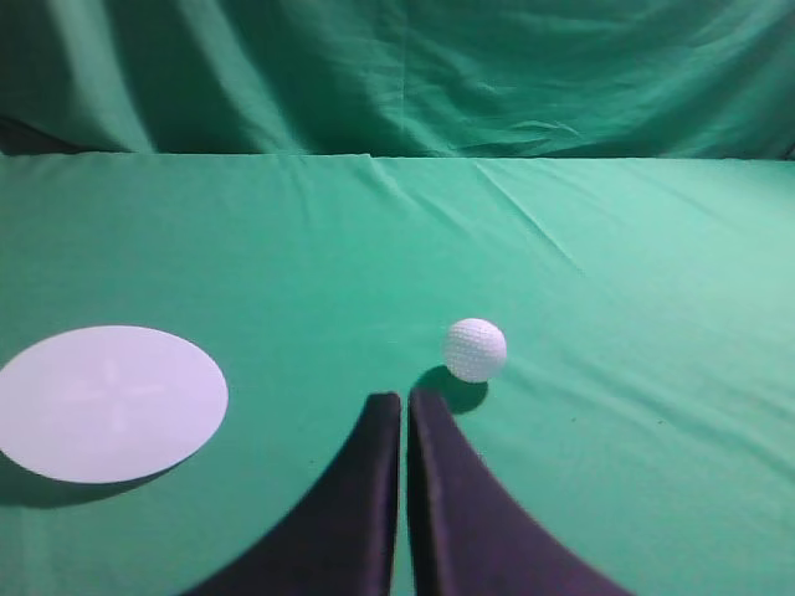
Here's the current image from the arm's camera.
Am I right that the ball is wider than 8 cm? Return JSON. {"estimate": false}
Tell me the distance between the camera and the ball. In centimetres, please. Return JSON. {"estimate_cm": 36.8}
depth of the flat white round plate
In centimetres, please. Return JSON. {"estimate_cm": 33.3}
